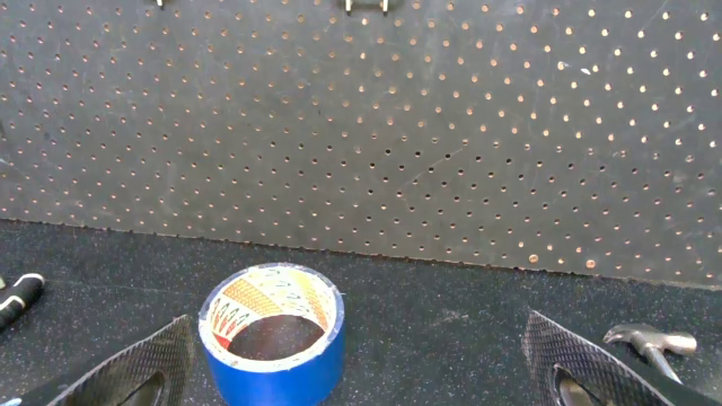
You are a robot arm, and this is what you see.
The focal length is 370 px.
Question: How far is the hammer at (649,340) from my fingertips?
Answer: 10.7 in

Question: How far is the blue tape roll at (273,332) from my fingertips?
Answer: 8.0 in

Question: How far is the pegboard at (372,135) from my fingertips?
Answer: 9.2 in

